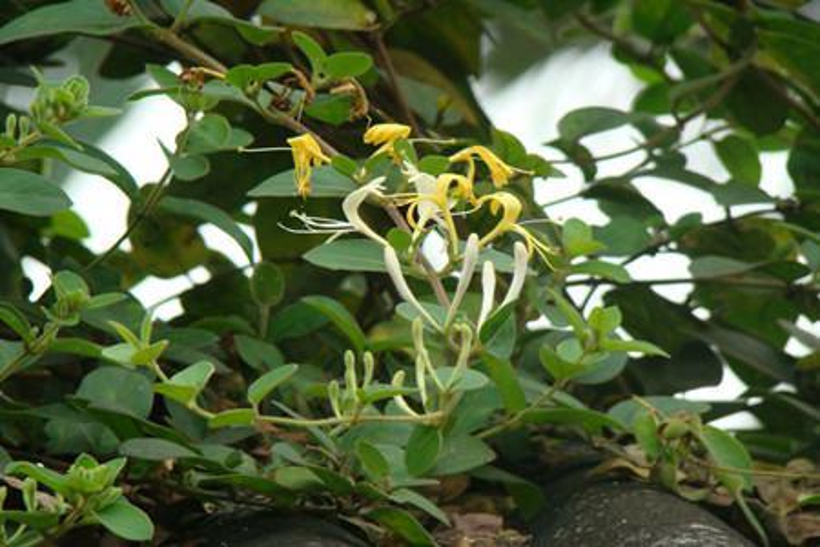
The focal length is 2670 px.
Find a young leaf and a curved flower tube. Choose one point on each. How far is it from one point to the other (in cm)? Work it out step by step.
Young leaf: pixel (339, 319), depth ≈ 104.1 cm
Curved flower tube: pixel (463, 278), depth ≈ 93.4 cm
Difference across the image ≈ 4.9 cm
Depth difference = 104.1 - 93.4 = 10.7 cm
Total distance = √(difference across the image² + depth difference²) = √(4.9² + 10.7²) = 11.8 cm
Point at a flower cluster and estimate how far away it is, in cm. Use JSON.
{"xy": [432, 216], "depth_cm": 95.9}
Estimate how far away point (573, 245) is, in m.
1.05
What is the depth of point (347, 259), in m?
0.99
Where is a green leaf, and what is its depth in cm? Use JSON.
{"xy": [317, 183], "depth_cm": 102.2}
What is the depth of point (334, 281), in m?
1.27
